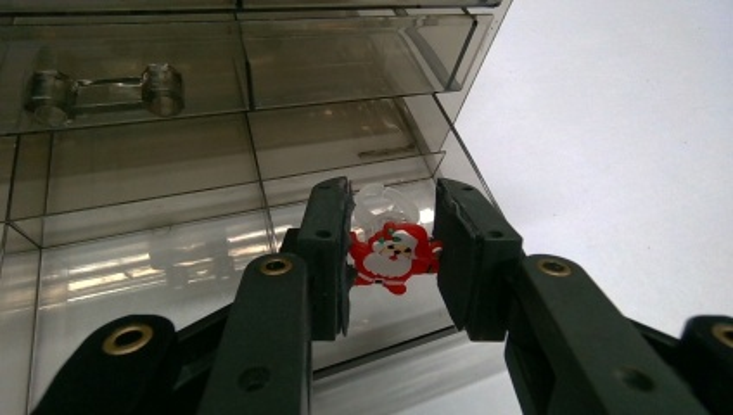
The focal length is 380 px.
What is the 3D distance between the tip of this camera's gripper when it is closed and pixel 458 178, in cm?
6.7

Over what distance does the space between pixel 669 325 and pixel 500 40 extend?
0.185 m

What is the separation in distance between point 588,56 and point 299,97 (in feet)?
0.726

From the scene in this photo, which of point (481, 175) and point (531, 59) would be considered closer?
point (481, 175)

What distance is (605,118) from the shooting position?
0.214 meters

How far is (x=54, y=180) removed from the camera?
138 mm

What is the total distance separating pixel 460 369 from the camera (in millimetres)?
124

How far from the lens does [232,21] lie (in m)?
0.097

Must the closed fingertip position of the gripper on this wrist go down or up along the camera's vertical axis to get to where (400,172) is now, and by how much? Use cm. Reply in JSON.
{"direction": "up", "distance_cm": 2.3}

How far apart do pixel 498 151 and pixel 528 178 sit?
0.020m

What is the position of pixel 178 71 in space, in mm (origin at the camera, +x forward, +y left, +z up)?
(103, 52, 37)

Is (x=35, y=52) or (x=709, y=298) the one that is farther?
(x=709, y=298)

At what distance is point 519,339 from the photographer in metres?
0.075

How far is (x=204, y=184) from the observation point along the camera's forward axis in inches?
5.86

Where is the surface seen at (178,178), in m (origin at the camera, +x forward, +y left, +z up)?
(0.148, 0.074, 0.011)

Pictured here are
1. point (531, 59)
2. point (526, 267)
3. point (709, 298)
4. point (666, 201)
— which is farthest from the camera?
point (531, 59)

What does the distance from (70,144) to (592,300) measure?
0.182m

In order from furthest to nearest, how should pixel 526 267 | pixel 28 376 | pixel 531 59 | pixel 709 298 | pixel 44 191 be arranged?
pixel 531 59 > pixel 709 298 > pixel 44 191 > pixel 28 376 > pixel 526 267

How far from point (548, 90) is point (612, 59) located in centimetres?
7.5

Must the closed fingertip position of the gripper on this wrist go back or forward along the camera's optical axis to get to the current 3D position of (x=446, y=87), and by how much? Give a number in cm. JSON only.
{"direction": "forward", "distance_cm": 3.0}

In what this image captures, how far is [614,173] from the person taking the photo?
189 mm

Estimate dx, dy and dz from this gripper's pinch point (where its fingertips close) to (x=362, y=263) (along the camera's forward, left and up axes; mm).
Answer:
(-20, 11, -6)

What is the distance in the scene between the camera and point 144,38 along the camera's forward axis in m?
0.092

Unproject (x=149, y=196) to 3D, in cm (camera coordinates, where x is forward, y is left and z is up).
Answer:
(14.2, 8.2, 0.4)

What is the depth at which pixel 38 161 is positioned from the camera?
0.139 m

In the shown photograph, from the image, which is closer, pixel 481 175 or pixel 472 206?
pixel 472 206

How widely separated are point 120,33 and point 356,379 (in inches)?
4.53
